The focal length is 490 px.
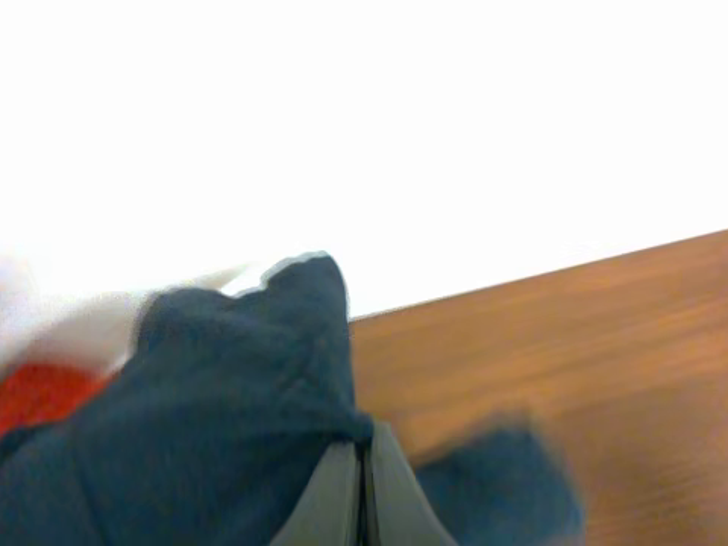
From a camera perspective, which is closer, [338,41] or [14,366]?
[338,41]

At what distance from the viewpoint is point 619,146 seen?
1.378 feet

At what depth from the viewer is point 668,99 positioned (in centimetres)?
39.4

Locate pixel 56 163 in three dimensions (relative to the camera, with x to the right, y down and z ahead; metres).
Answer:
(-0.192, -0.069, 0.307)

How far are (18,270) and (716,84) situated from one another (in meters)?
0.563

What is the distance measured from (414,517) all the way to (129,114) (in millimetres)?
306

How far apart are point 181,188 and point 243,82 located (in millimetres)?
91

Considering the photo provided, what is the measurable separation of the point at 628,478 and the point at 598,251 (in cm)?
23.8

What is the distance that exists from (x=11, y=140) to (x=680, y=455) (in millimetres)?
537

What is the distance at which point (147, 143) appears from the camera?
313mm

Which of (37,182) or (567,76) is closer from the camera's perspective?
(37,182)

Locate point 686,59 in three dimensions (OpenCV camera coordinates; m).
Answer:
(0.245, -0.162, 0.368)

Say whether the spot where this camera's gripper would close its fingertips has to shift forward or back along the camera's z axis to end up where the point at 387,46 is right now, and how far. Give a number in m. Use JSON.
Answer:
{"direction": "forward", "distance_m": 0.209}

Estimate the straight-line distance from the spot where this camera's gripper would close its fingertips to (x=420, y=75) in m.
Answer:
0.285

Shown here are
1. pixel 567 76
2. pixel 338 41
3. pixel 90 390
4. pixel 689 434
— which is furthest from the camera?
pixel 90 390

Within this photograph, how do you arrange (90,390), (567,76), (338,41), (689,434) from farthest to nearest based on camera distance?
1. (90,390)
2. (689,434)
3. (567,76)
4. (338,41)

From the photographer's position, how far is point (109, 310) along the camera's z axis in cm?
41.6

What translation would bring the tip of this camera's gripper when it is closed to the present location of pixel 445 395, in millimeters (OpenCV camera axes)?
(75, 78, 357)

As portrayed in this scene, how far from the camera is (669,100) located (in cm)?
39.5

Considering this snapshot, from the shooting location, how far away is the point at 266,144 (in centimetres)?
33.5

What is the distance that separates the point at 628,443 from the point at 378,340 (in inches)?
9.38

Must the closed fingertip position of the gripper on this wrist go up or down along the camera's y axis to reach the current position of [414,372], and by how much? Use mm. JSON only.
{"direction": "down", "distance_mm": 60}

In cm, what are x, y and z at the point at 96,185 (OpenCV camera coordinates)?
(-17.8, -5.8, 32.7)

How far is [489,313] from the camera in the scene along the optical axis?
1.661 ft

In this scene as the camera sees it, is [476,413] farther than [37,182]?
Yes

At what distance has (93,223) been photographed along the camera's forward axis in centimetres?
34.7

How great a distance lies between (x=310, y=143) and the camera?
343 millimetres
